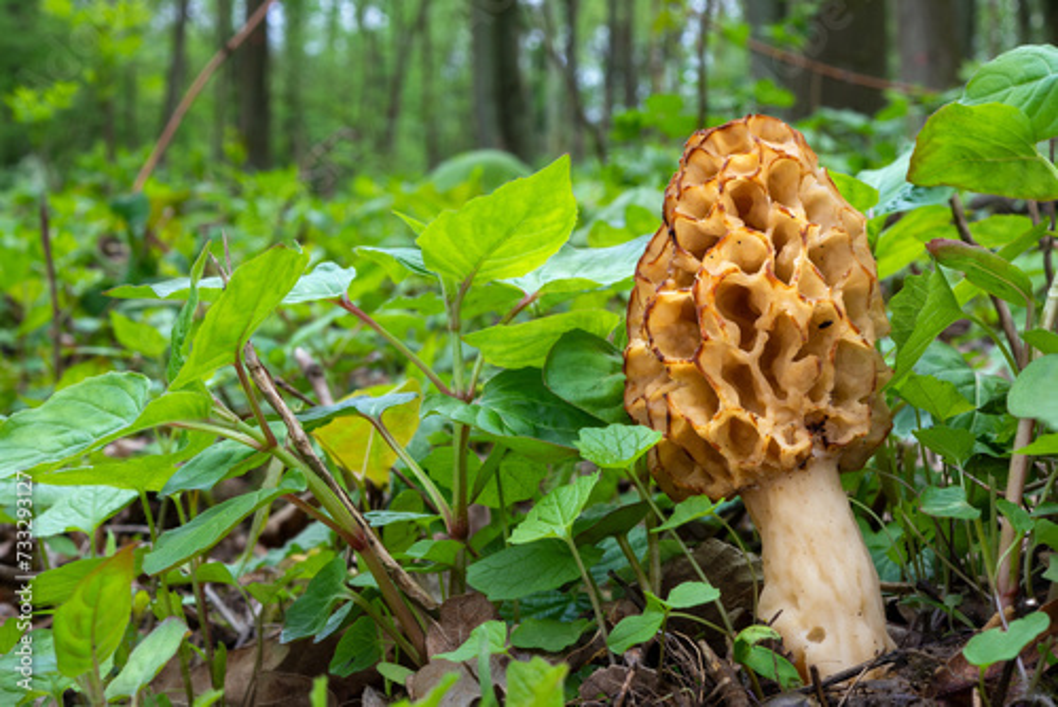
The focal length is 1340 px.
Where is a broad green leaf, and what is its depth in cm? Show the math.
Location: (517, 409)
Edges: (426, 399), (597, 420)
Size in the image = √((597 − 426)² + (420 − 399)²) = 172 px
Physical size ≈ 3.9 cm
Depth = focal length × physical size / size in the image = 1340 × 3.9 / 172 = 30.4 cm
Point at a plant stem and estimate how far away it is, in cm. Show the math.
Location: (394, 343)
Edges: (339, 299), (455, 396)
Size in the image = √((455 − 339)² + (396 − 299)²) = 151 px
Physical size ≈ 3.6 cm
Depth = focal length × physical size / size in the image = 1340 × 3.6 / 151 = 31.9 cm
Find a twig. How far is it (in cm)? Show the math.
Location: (53, 293)
Edges: (43, 197), (58, 382)
Size in the image = √((58 − 43)² + (382 − 197)²) = 186 px
Physical size ≈ 7.2 cm
Depth = focal length × physical size / size in the image = 1340 × 7.2 / 186 = 51.9 cm
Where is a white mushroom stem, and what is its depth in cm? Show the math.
Location: (817, 570)
Edges: (790, 473), (843, 669)
Size in the image = √((843 − 790)² + (669 − 473)²) = 203 px
Physical size ≈ 4.4 cm
Depth = focal length × physical size / size in the image = 1340 × 4.4 / 203 = 29.0 cm
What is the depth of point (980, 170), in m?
0.284
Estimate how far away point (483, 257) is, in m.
0.298
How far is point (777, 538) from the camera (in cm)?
29.7
